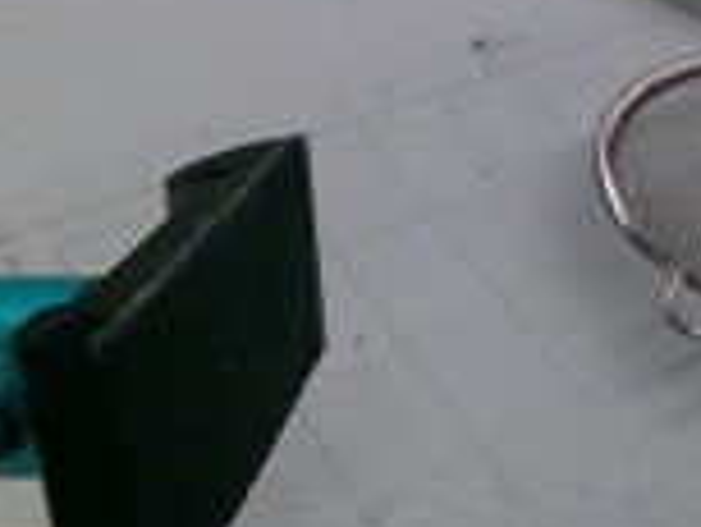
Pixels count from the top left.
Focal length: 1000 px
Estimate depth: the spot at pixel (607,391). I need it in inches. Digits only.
6.3
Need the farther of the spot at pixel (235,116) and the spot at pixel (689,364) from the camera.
spot at pixel (235,116)
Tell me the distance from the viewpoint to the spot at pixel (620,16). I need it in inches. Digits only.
9.4
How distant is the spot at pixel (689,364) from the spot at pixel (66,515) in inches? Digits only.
4.5
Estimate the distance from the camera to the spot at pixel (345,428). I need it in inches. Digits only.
6.2
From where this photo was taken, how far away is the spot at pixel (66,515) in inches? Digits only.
3.0
